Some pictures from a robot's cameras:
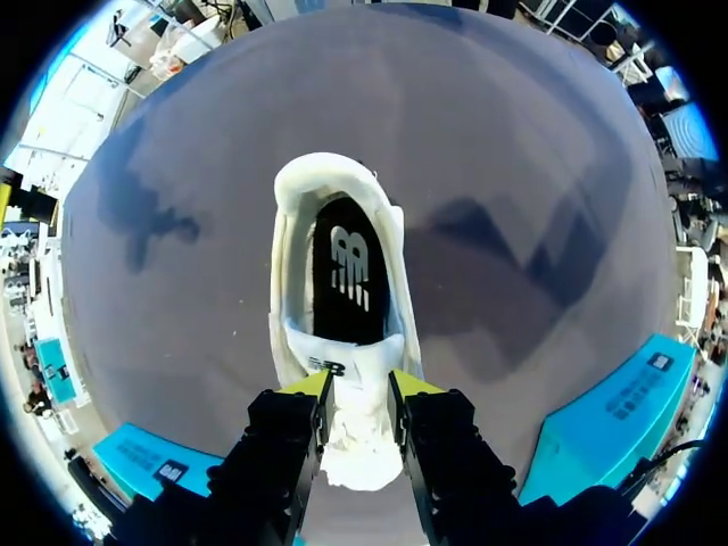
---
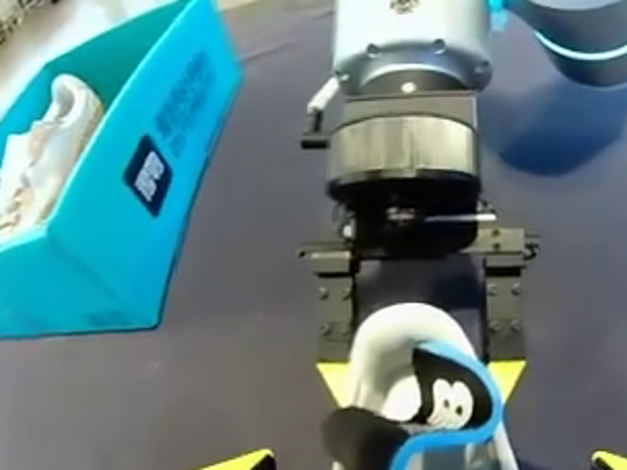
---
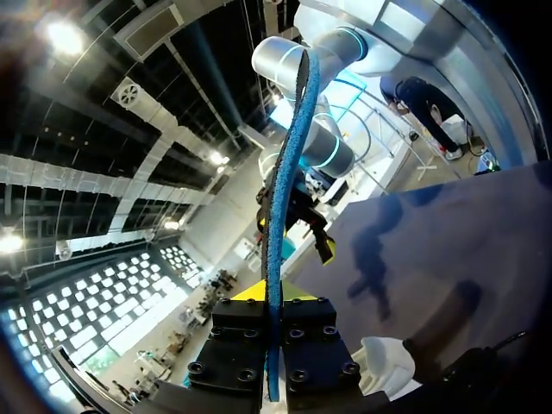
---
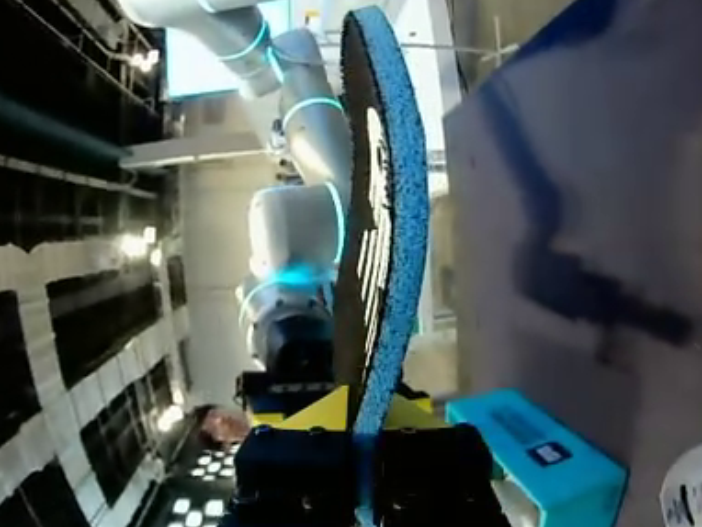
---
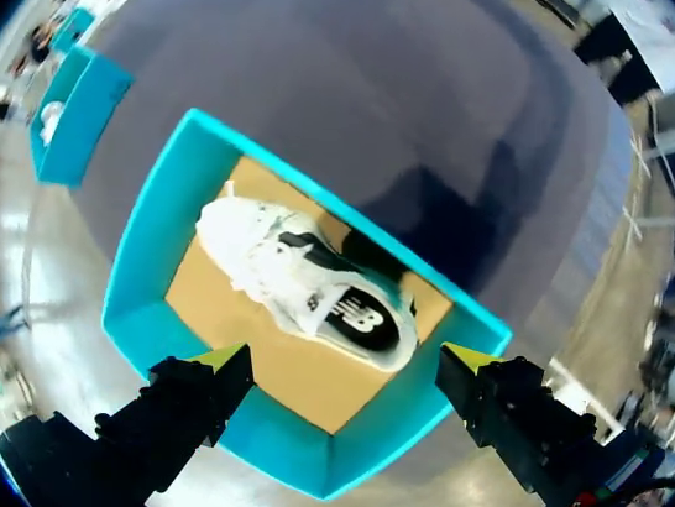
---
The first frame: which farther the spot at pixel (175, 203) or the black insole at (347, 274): spot at pixel (175, 203)
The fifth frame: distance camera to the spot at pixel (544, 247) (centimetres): 30.9
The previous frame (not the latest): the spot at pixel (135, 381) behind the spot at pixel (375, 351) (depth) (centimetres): 617.6
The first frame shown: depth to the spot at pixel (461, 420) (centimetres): 6.9
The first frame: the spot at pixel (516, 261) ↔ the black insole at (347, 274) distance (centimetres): 16.5
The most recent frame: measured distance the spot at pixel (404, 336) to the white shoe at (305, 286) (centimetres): 10.0
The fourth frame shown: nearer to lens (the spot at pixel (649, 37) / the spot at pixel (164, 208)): spot at pixel (649, 37)
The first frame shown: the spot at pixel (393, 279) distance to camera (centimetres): 12.4
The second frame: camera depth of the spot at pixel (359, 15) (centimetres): 22.7
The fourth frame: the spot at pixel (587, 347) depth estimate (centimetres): 48.0
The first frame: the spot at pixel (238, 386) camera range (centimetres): 22.4
